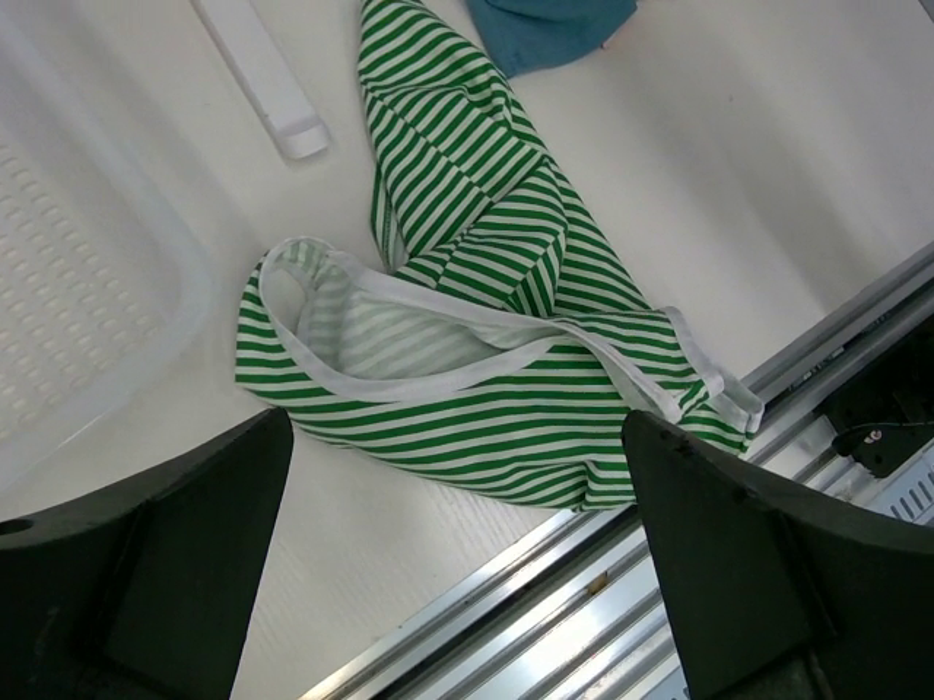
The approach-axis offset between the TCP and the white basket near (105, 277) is 17.2cm.
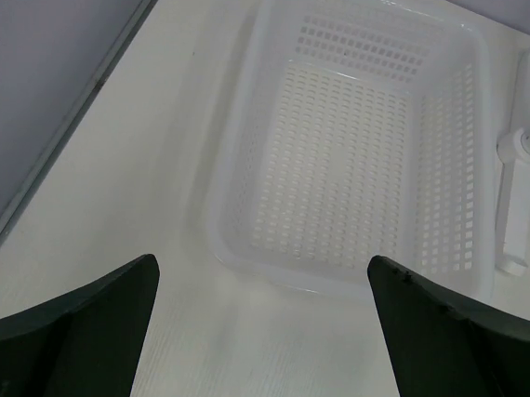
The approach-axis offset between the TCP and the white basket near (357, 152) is 28.2cm.
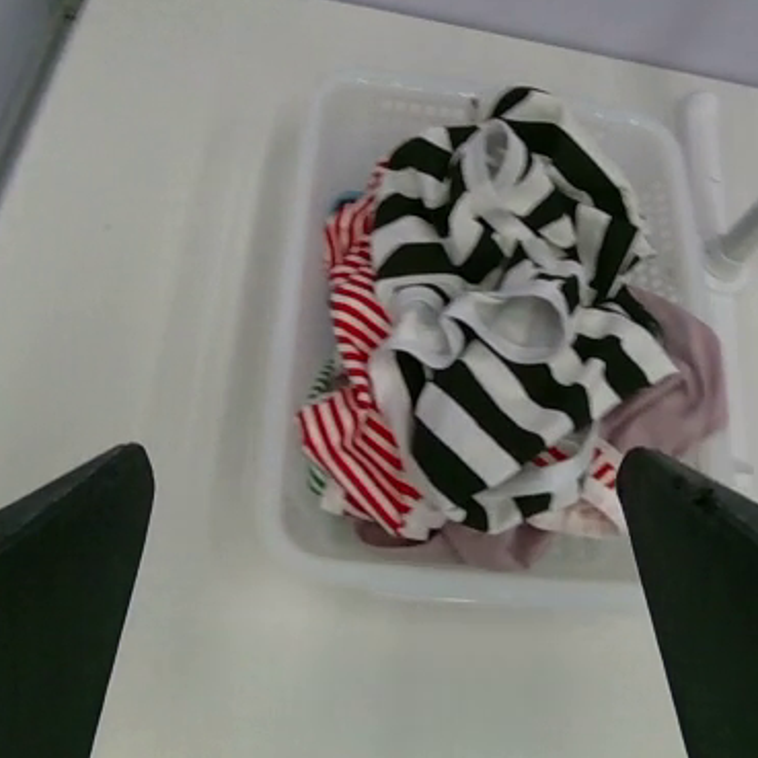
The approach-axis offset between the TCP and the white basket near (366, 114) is 40.9cm.
